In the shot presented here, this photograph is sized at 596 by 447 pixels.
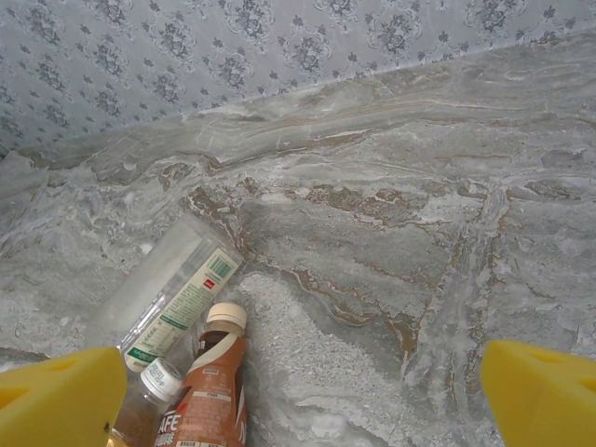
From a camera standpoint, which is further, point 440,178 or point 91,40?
point 91,40

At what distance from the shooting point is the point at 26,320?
0.407 m

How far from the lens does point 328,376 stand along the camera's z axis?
0.897ft

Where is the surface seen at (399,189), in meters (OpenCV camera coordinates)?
(0.098, -0.034, 0.356)

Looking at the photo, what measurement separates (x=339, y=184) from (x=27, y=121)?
617 mm

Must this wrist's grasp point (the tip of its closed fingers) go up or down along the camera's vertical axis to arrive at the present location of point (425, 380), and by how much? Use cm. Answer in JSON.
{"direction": "down", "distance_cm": 7.4}

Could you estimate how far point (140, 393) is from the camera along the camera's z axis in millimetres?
268

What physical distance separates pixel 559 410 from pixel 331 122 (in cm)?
41.3

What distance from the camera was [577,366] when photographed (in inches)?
2.90

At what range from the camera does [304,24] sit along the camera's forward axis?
46.3 centimetres

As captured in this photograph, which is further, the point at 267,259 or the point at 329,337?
the point at 267,259

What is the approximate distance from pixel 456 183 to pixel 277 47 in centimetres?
30.8

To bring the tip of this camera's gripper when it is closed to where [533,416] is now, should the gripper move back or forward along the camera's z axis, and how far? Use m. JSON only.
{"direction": "back", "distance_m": 0.019}

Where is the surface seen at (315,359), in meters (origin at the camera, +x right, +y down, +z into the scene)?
(0.012, 0.106, 0.284)

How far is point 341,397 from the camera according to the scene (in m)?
0.262

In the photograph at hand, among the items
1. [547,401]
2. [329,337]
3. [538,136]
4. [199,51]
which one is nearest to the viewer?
[547,401]

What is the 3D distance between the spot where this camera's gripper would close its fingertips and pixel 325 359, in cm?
20.1

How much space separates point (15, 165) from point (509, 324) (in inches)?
31.07

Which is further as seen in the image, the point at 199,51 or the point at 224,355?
the point at 199,51

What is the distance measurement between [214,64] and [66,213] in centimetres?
29.8

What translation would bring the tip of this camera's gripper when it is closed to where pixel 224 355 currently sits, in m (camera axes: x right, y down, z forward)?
(-0.057, 0.063, 0.179)

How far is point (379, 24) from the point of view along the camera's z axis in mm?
452

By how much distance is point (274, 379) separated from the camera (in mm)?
285

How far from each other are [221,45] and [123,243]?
0.970 ft

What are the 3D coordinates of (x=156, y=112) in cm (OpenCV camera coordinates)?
(-23.7, -18.6, 60.2)

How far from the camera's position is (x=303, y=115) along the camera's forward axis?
0.474 m

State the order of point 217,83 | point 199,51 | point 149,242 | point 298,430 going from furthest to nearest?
1. point 217,83
2. point 199,51
3. point 149,242
4. point 298,430
